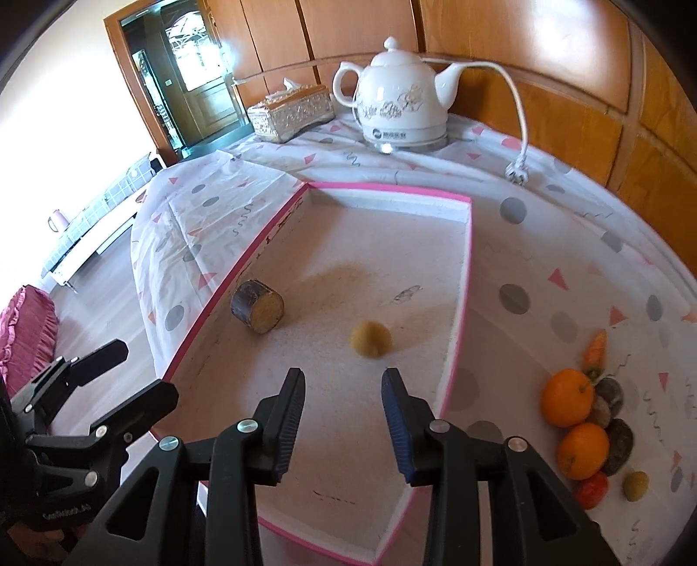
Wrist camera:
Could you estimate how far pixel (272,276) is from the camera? 25 centimetres
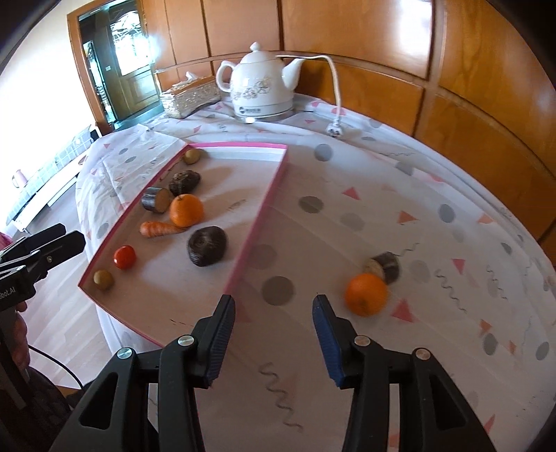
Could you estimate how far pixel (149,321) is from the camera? 18 centimetres
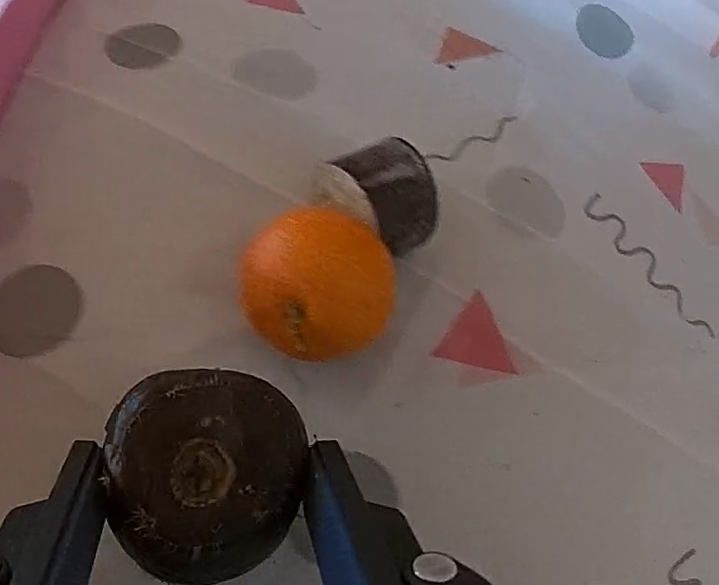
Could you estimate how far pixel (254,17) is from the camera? 23 centimetres
